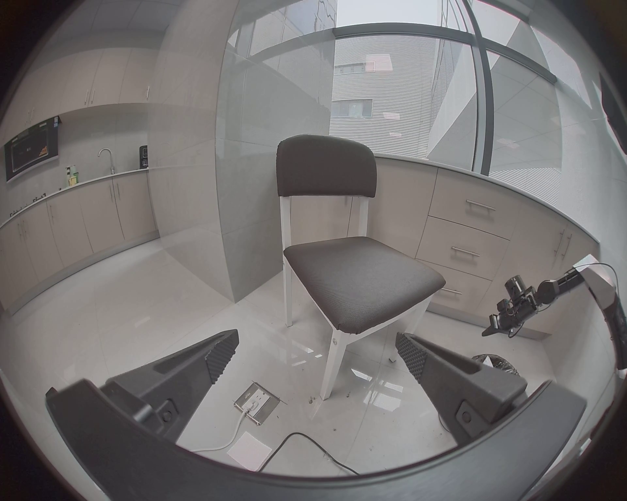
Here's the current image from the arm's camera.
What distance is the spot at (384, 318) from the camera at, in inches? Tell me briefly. 11.7 inches from the camera.
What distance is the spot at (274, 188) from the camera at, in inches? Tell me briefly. 35.4 inches from the camera.
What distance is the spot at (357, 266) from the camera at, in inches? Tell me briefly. 17.3 inches from the camera.
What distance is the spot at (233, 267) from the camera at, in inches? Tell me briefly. 31.0 inches from the camera.
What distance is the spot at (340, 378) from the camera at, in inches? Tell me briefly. 21.6 inches from the camera.
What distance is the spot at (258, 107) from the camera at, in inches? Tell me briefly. 23.8 inches from the camera.
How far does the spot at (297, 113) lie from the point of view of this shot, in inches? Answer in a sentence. The camera is 33.2 inches from the spot at (297, 113).
